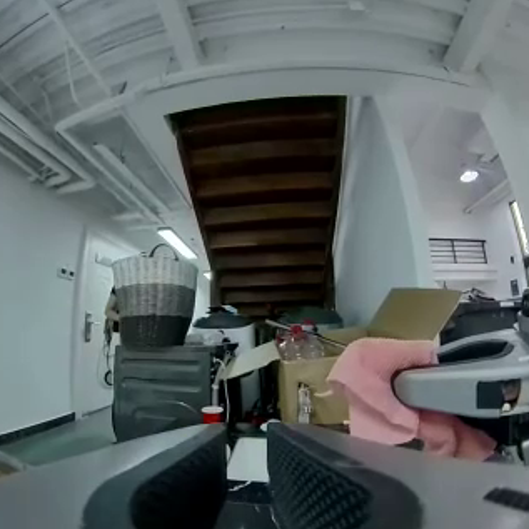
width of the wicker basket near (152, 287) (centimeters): 36
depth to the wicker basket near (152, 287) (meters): 1.09
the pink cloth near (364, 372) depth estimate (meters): 0.18
